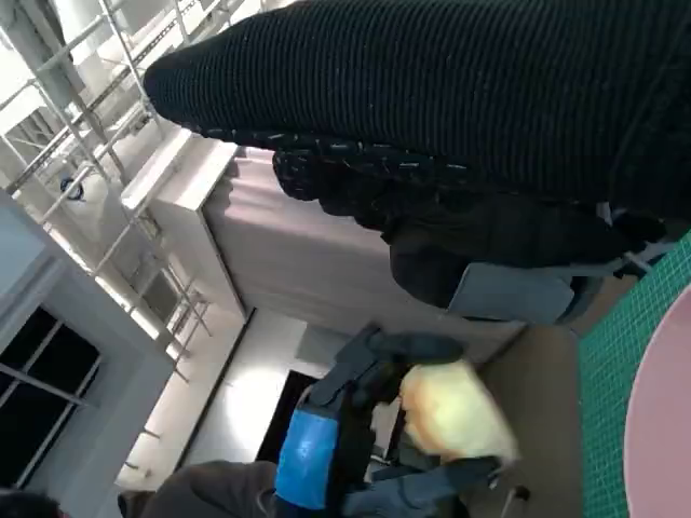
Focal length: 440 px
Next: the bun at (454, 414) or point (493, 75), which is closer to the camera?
point (493, 75)

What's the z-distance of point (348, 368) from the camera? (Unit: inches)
11.4

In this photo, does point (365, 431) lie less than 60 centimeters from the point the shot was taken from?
Yes

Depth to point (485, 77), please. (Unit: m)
0.119

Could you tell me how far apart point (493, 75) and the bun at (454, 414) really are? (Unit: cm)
22.2

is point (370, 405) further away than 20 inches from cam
No

